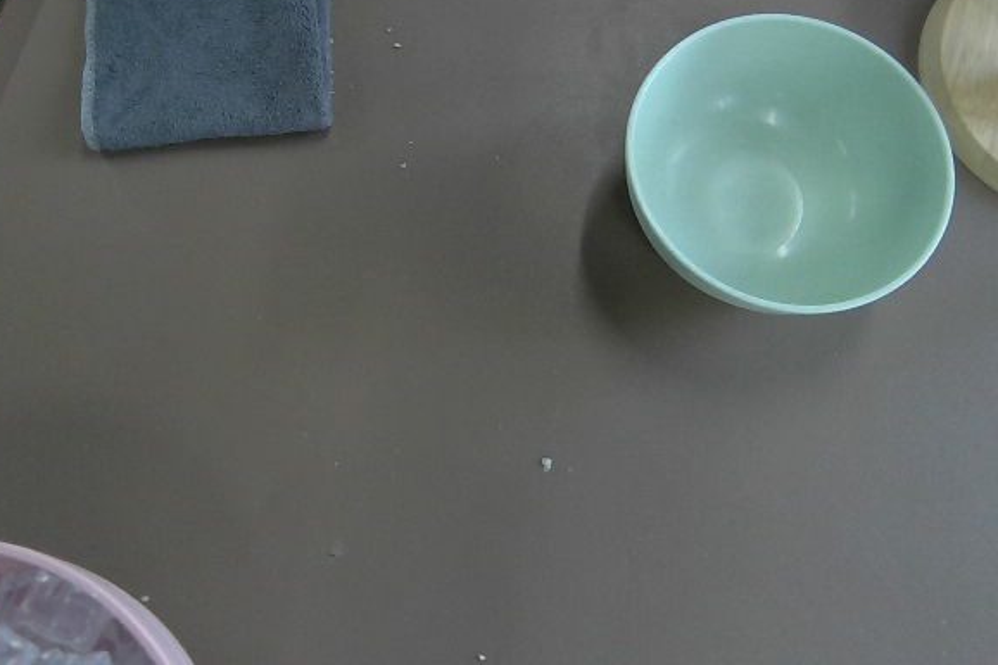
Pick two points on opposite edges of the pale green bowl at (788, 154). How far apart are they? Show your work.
Real size ~ 13.4 cm
Opposite edges: (627, 164), (952, 164)
Size in the image = 952 - 627 = 325 px
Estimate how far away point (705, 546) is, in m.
0.34
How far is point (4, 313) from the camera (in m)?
0.38
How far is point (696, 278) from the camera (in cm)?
32.0
